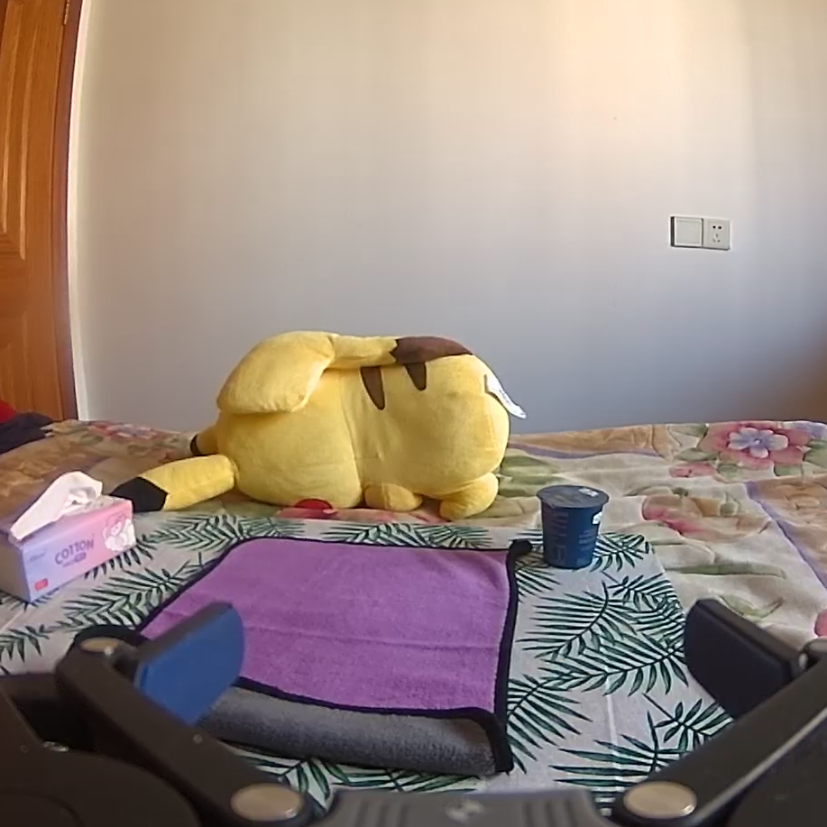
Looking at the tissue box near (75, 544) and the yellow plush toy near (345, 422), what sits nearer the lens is the tissue box.
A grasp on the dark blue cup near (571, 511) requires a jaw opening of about 5.2cm.
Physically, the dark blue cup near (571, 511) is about 7.9cm in length.
